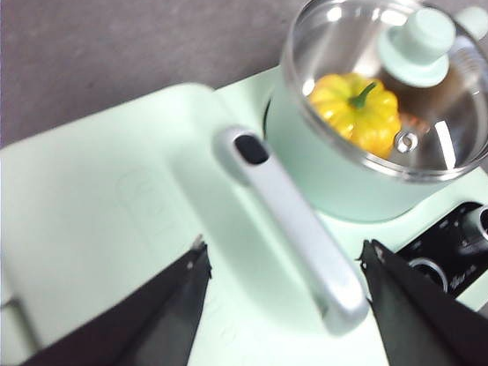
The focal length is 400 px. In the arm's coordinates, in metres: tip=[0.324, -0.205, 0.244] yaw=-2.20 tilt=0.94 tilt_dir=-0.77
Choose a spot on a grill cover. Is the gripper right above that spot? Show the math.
Grill cover: at (107, 212)
Spot straight below the gripper: (247, 329)
Error right in the picture ≈ -0.089 m
Error up in the picture ≈ 0.063 m
Picture right, in the arm's axes = (cos(yaw), sin(yaw)) = (cos(-2.20), sin(-2.20)) = (-0.589, -0.808)
Picture up, in the arm's axes = (-sin(yaw), cos(yaw)) = (0.808, -0.589)
Move = error right × picture right + error up × picture up = -0.089 × (-0.589, -0.808) + 0.063 × (0.808, -0.589) = (0.103, 0.035) m
New position = tip + move = (0.324, -0.205) + (0.103, 0.035) = (0.427, -0.170) m
Length of the move = √(0.103² + 0.035²) = 0.109 m
Lined up (within 0.02 m)? 0.109 ≥ 0.02, so no
